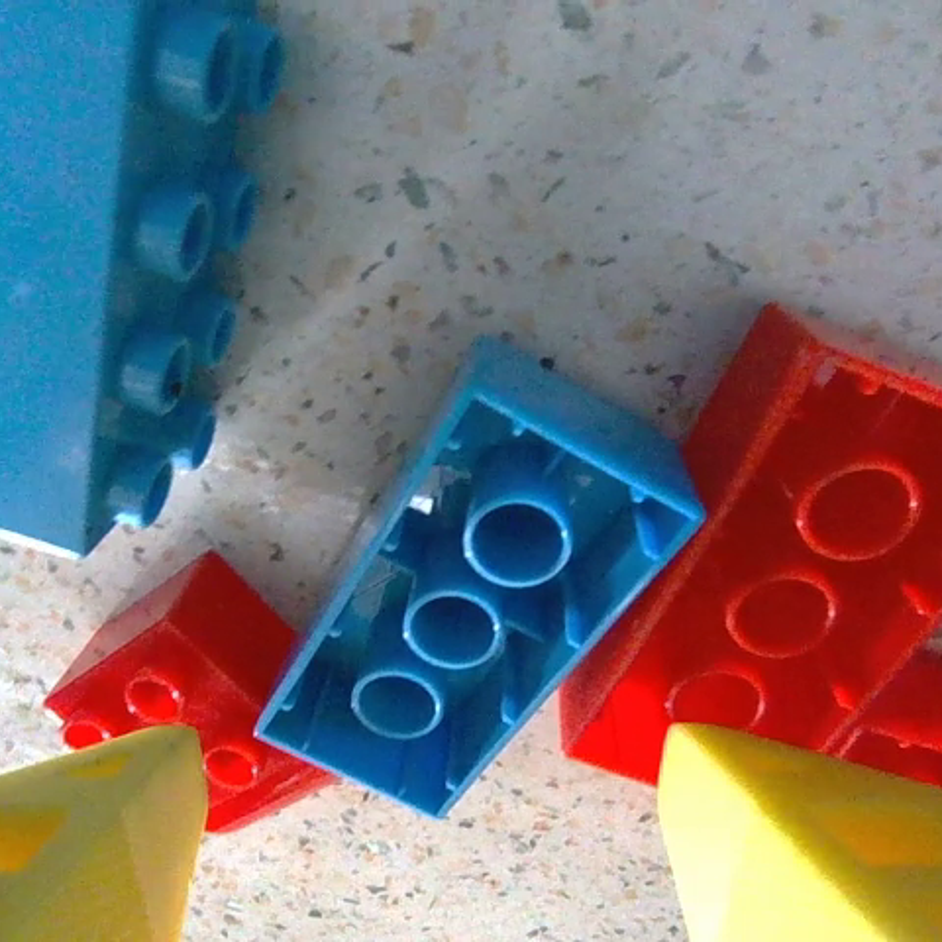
To face the blue brick near [540, 505] head-on, the arm should shift in its camera frame up.
Projected onto the approach axis, the distance from the fingertips to the red lego near [191, 656] comes to 2.2 cm.
Laterally, the red lego near [191, 656] lies away from the gripper tips by 3.5 cm left.
With respect to the fingers, the blue brick near [540, 505] is located on the right.
The axial distance from the jaws to the blue brick near [540, 505] is 1.1 cm.
